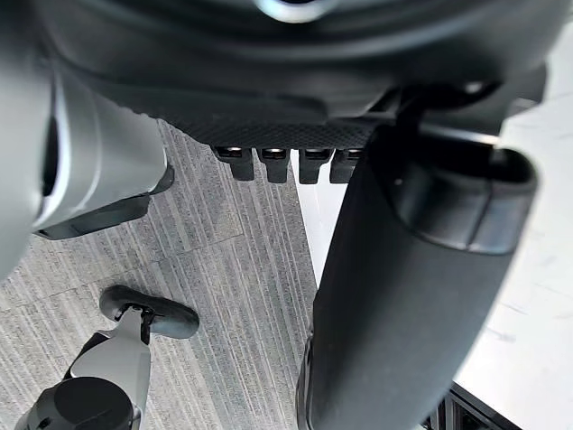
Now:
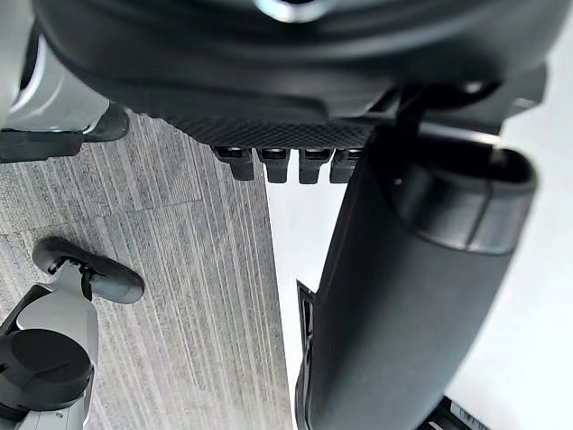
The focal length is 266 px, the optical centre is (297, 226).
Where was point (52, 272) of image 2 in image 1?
[118, 319]
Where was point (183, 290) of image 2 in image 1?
[233, 320]
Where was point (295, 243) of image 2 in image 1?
hidden
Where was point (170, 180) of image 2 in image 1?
[213, 219]
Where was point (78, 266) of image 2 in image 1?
[139, 311]
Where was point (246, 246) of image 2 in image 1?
[288, 272]
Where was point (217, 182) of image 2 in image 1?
[255, 215]
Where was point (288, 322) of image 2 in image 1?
hidden
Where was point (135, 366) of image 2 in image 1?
[196, 396]
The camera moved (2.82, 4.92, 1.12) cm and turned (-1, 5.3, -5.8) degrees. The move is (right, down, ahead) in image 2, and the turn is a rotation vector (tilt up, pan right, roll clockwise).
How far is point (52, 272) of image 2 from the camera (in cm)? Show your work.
In image 1: (118, 319)
Lens distortion: small
Without the rotation = (118, 319) rotated by (1, -5.3, 5.8) degrees = (72, 299)
Parallax in y = 299 - 272 = 27 px
Pixels from centre = 299 - 226 = 73 px
Depth = (focal length · move down - pixels from centre · move ahead) / parallax = (266 · 4.92 - 73 · 1.12) / 27 = (1308.72 - 81.76) / 27 = 1226.96 / 27 = 45.4 cm
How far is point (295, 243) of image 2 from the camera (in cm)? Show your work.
In image 1: hidden, so can't triangulate
Depth by eye ≈ 57.7 cm
